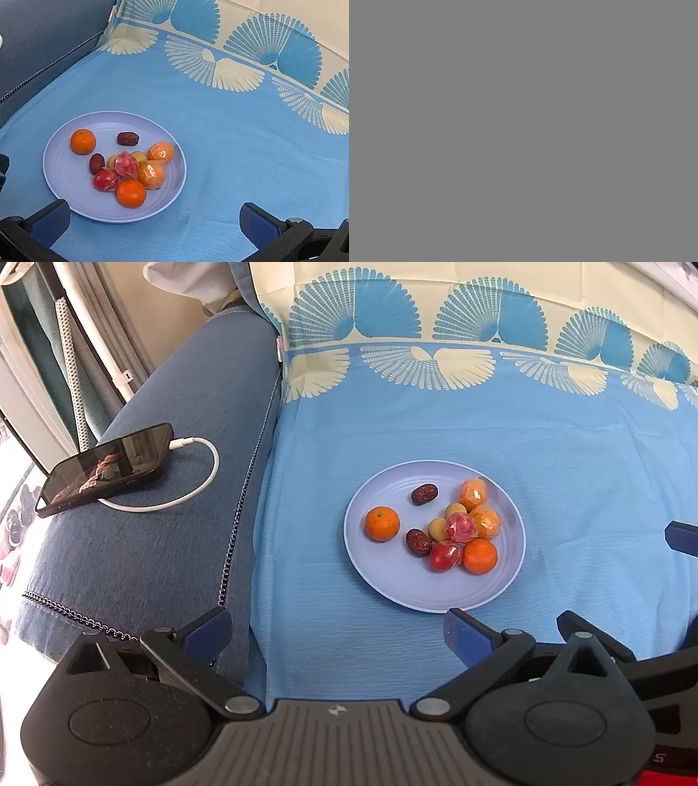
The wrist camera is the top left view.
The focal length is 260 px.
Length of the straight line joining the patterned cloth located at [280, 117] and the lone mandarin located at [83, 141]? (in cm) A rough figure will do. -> approximately 42 cm
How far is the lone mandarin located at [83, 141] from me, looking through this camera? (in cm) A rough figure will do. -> approximately 37 cm
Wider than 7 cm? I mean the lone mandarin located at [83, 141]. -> no
